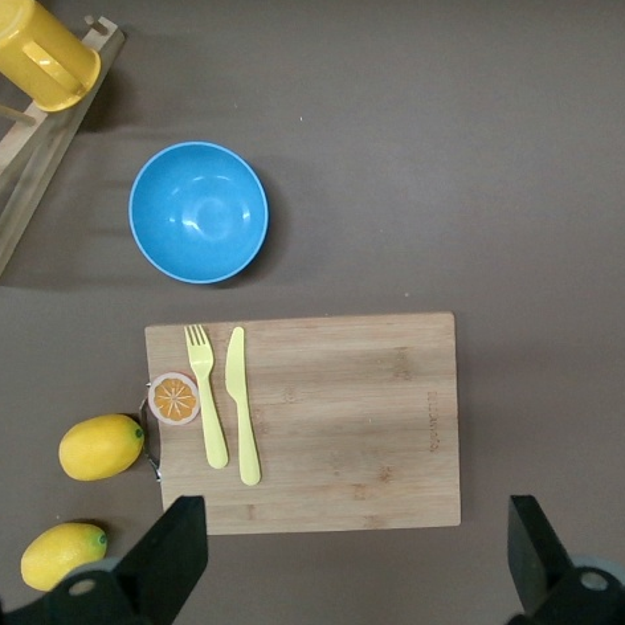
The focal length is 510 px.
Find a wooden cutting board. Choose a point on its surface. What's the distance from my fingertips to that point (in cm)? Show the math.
Where the fingertips would meet: at (358, 506), depth ≈ 16.4 cm
Wooden cutting board: at (352, 393), depth ≈ 55.0 cm
Forward = object depth - fingertip depth = 55.0 - 16.4 = 38.6 cm
Right of the fingertips ≈ -3.1 cm
Down from the fingertips ≈ 2.5 cm
Total distance = √(forward² + right² + down²) = √(38.6² + (-3.1)² + 2.5²) = 38.8 cm
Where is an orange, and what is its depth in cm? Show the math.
Position in the image: (172, 393)
Edges: (174, 372), (174, 424)
Apparent size = 424 - 372 = 52 px
Real size ≈ 5.6 cm
Distance = focal length × real size / apparent size = 510 × 5.6 / 52 = 54.9 cm
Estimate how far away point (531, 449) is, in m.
0.570
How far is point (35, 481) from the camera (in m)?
0.578
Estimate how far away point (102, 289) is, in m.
0.554
